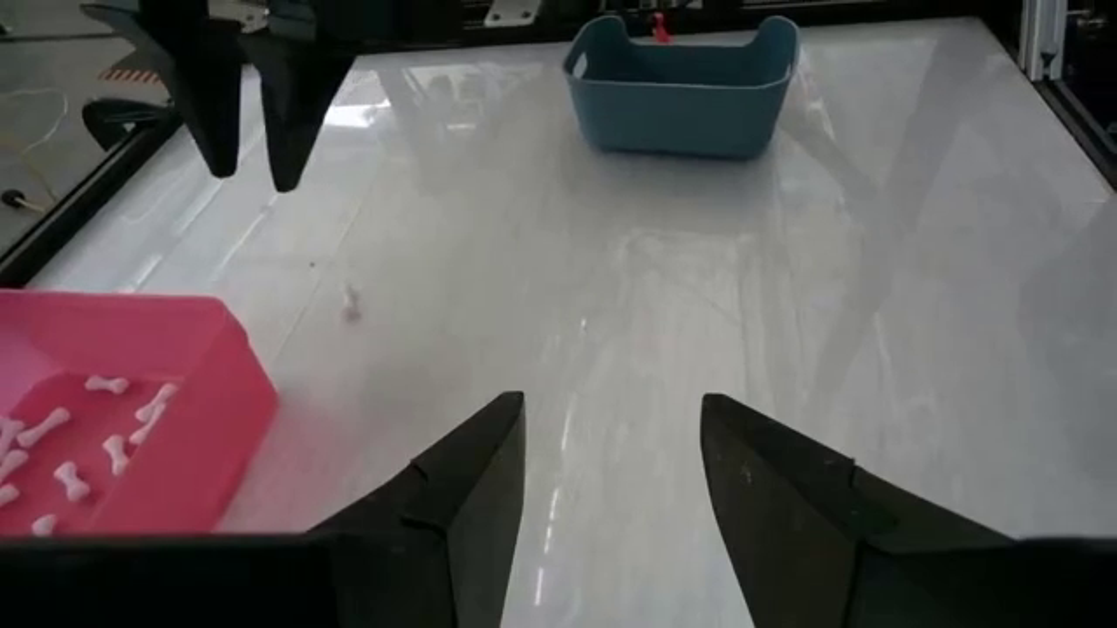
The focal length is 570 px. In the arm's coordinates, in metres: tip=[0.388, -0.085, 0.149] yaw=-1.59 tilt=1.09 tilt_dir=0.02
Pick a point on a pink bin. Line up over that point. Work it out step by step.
Pink bin: at (157, 341)
Spot straight below the gripper: (624, 626)
Gap right in the picture ≈ -0.237 m
Gap up in the picture ≈ 0.132 m
Picture right, in the arm's axes = (cos(yaw), sin(yaw)) = (cos(-1.59), sin(-1.59)) = (-0.019, -1.000)
Picture up, in the arm's axes = (-sin(yaw), cos(yaw)) = (1.000, -0.019)
Move = gap right * picture right + gap up * picture up = -0.237 * (-0.019, -1.000) + 0.132 * (1.000, -0.019) = (0.137, 0.234) m
Target = tip + move = (0.388, -0.085) + (0.137, 0.234) = (0.525, 0.149) m
Distance to move = sqrt(0.137^2 + 0.234^2) = 0.271 m
Lined up already (within 0.02 m)? 0.271 >= 0.02, so no
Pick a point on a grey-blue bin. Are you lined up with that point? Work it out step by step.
Grey-blue bin: at (676, 98)
Spot straight below the gripper: (624, 626)
Gap right in the picture ≈ 0.055 m
Gap up in the picture ≈ 0.287 m
Picture right, in the arm's axes = (cos(yaw), sin(yaw)) = (cos(-1.59), sin(-1.59)) = (-0.019, -1.000)
Picture up, in the arm's axes = (-sin(yaw), cos(yaw)) = (1.000, -0.019)
Move = gap right * picture right + gap up * picture up = 0.055 * (-0.019, -1.000) + 0.287 * (1.000, -0.019) = (0.286, -0.060) m
Target = tip + move = (0.388, -0.085) + (0.286, -0.060) = (0.674, -0.145) m
Distance to move = sqrt(0.286^2 + (-0.060)^2) = 0.292 m
Lined up (within 0.02 m)? 0.292 >= 0.02, so no
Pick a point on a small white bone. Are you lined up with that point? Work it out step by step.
Small white bone: at (28, 436)
Spot straight below the gripper: (624, 626)
Gap right in the picture ≈ -0.314 m
Gap up in the picture ≈ 0.098 m
Picture right, in the arm's axes = (cos(yaw), sin(yaw)) = (cos(-1.59), sin(-1.59)) = (-0.019, -1.000)
Picture up, in the arm's axes = (-sin(yaw), cos(yaw)) = (1.000, -0.019)
Move = gap right * picture right + gap up * picture up = -0.314 * (-0.019, -1.000) + 0.098 * (1.000, -0.019) = (0.104, 0.312) m
Target = tip + move = (0.388, -0.085) + (0.104, 0.312) = (0.492, 0.227) m
Distance to move = sqrt(0.104^2 + 0.312^2) = 0.329 m
Lined up (within 0.02 m)? 0.329 >= 0.02, so no
